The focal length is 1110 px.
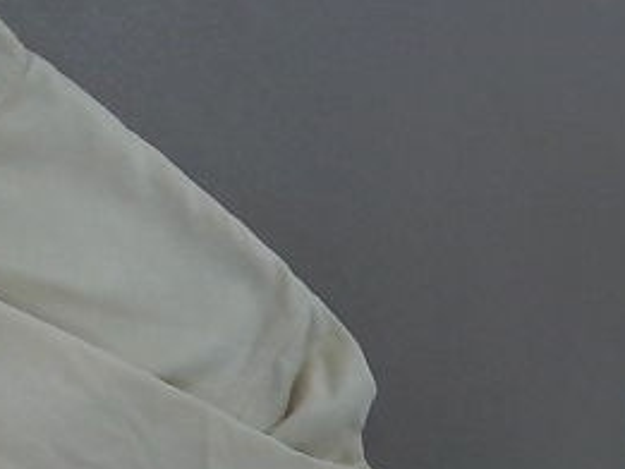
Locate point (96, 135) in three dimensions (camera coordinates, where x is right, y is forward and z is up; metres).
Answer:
(-0.061, 0.341, 0.028)

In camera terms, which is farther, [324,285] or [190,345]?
[324,285]

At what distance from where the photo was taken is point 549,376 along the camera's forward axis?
1.457 ft

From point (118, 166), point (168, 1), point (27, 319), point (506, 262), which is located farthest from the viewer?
point (506, 262)

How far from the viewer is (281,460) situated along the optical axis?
351 millimetres

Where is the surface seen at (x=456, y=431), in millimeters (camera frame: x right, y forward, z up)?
(53, 406, -73)

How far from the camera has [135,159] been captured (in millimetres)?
347

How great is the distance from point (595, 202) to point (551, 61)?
6.3 cm

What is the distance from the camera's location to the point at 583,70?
0.49m

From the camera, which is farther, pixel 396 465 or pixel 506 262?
pixel 506 262

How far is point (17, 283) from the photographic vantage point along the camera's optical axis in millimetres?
316

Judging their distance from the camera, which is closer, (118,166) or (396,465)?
(118,166)

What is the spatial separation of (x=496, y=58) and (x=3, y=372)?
0.24 m

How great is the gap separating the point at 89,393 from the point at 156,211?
60 mm

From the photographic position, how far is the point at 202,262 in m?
0.35

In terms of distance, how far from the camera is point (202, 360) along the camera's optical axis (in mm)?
345

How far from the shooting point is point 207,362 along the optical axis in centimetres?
34.6

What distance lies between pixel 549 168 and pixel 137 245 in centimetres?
19.9

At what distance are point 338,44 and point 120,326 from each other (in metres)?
0.14

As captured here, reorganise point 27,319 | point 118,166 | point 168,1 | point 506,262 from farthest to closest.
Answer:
point 506,262 → point 168,1 → point 118,166 → point 27,319

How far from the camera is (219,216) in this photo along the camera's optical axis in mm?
361

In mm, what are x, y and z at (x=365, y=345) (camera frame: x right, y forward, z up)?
(18, 388, -39)

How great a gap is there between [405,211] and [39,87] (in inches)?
5.46
